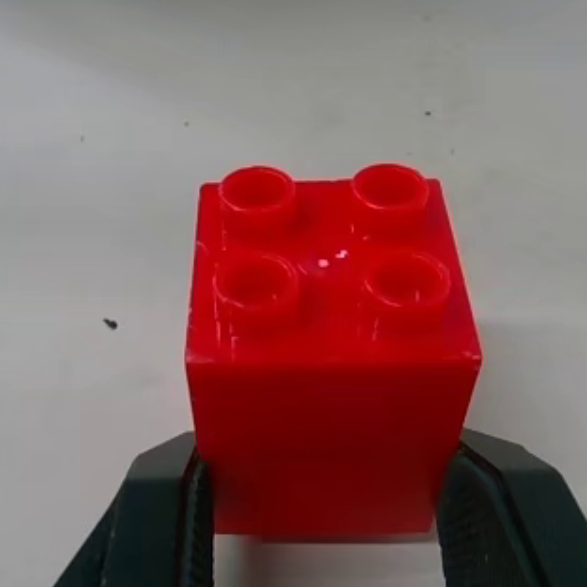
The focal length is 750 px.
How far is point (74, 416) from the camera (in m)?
0.116
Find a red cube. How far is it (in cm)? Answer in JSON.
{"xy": [333, 337], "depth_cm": 7.8}
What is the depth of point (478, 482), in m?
0.079
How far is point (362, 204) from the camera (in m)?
0.086
